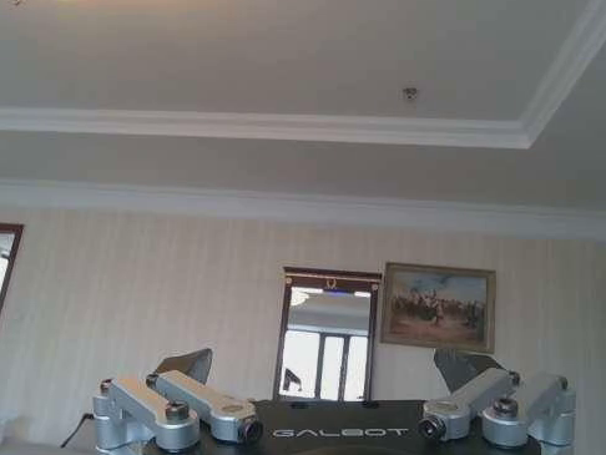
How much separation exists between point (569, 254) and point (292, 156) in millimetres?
2168

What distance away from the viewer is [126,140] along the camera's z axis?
327.4cm

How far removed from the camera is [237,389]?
136.27 inches

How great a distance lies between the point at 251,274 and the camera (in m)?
3.830

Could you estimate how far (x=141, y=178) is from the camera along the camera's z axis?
153.89 inches

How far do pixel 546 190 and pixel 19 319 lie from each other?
4.125m

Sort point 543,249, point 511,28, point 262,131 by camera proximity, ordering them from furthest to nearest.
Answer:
point 543,249 → point 262,131 → point 511,28

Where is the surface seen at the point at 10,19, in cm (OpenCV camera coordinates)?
(-141.4, -100.7, 238.5)

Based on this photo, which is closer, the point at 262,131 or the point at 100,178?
the point at 262,131

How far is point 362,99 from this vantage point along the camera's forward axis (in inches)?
109.21

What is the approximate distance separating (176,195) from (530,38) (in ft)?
9.367

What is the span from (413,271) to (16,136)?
9.761ft

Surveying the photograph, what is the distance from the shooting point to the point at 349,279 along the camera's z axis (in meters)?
3.669

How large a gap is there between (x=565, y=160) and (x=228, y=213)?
95.61 inches

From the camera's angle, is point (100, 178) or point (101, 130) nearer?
point (101, 130)

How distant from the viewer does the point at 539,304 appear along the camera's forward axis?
11.592 feet

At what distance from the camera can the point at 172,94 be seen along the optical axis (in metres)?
2.905

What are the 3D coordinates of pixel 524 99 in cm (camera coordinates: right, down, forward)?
(117.8, -68.3, 264.2)

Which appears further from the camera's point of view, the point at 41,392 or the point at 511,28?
the point at 41,392

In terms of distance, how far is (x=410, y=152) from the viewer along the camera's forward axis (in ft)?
10.112

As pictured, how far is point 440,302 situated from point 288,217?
4.373 ft

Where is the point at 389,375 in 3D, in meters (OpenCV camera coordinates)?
(0.621, 1.066, 3.497)

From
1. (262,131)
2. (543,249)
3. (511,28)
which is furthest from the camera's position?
(543,249)
